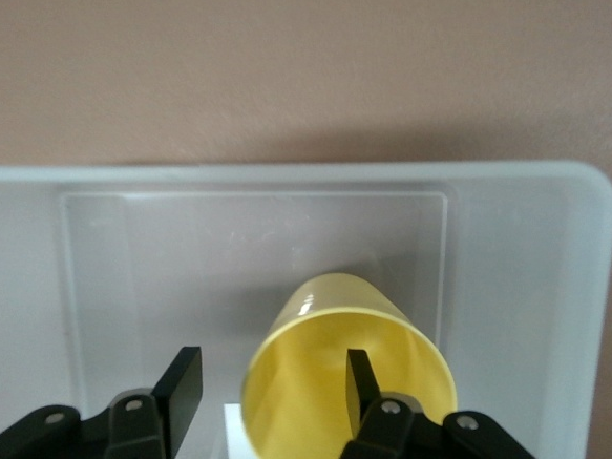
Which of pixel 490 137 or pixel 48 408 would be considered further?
pixel 490 137

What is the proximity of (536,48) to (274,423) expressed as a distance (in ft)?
0.714

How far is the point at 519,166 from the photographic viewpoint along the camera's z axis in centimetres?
12.0

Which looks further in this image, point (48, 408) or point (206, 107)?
point (206, 107)

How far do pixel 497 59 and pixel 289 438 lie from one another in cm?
20.5

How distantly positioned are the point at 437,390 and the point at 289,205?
0.115 m

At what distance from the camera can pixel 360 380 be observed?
13.3cm

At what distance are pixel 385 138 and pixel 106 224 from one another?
0.525ft

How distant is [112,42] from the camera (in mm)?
211

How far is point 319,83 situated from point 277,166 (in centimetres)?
4.8

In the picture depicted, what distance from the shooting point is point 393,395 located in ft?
0.413

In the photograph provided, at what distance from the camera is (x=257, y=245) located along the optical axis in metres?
0.225

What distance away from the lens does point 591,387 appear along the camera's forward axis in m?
0.231

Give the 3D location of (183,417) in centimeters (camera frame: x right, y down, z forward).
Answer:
(-4.1, 6.3, 13.6)

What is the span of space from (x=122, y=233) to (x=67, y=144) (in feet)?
0.185

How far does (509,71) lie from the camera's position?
0.207m

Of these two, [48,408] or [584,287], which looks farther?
[584,287]

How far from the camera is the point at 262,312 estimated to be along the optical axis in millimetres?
231

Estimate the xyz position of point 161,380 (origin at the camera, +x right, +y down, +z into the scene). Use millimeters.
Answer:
(-47, 48, 129)

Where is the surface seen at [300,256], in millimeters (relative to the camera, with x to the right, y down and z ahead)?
(-3, 15, 225)

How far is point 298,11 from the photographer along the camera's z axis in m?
0.206
